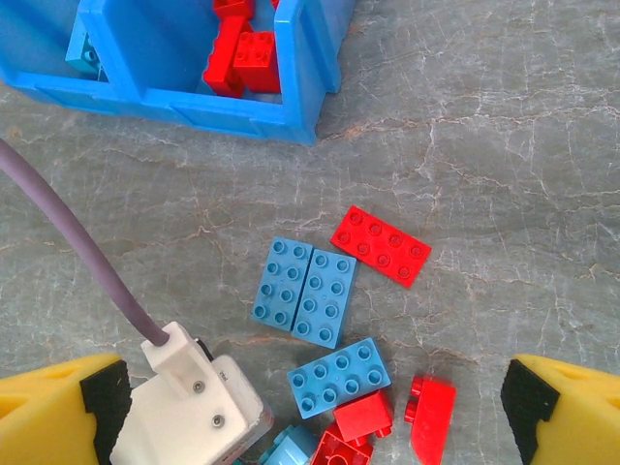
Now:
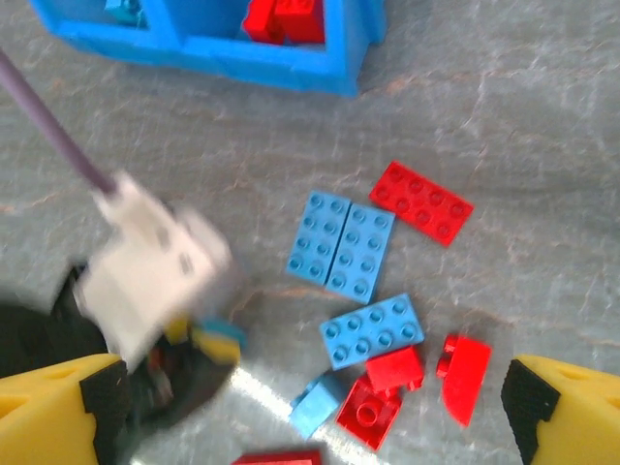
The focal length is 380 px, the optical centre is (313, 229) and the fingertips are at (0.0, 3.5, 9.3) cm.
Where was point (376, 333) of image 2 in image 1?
[343, 380]
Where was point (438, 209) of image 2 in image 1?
[398, 251]
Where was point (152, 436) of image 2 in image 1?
out of view
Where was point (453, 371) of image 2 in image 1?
[421, 414]
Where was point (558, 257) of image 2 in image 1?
[513, 293]
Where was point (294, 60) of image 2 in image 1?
[253, 112]
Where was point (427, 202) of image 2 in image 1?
[387, 245]
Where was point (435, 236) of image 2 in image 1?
[396, 278]
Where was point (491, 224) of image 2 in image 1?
[449, 264]
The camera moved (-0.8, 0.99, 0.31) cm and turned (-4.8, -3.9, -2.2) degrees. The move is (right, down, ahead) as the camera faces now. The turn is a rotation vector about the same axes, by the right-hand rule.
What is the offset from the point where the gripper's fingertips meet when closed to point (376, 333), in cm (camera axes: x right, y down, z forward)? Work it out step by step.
In image 1: (343, 380)
Lens distortion: small
Without the rotation = (343, 380) rotated by (4.8, 3.9, 2.2) degrees = (363, 347)
Parallax in y = 347 − 333 = 14 px
Pixels from centre = 347 − 229 = 118 px
Depth = (focal length × move down − pixels from centre × move ahead) / parallax = (380 × 0.99 − 118 × 0.31) / 14 = (376.2 − 36.58) / 14 = 339.62 / 14 = 24.3 cm
Right of the camera = (x − centre x) × depth / focal length = (376 − 313) × 24.3 / 380 = 4.0 cm
Down from the camera = (y − centre y) × depth / focal length = (333 − 229) × 24.3 / 380 = 6.7 cm
From the fingertips = (right, down, depth) − fingertips = (4.0, 6.7, 24.3) − (0.0, 3.5, 9.3) = (4.0, 3.2, 15.0) cm
Would closing now pinch that exact spot? no
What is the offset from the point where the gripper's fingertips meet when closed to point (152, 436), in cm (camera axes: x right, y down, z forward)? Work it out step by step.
In image 1: out of view, so can't triangulate
Depth ≈ 18.4 cm
Right of the camera ≈ -7.9 cm
Down from the camera ≈ 10.2 cm
From the fingertips = (right, down, depth) − fingertips = (-7.9, 10.2, 18.4) − (0.0, 3.5, 9.3) = (-7.9, 6.7, 9.1) cm
Would closing now pinch that exact spot? no
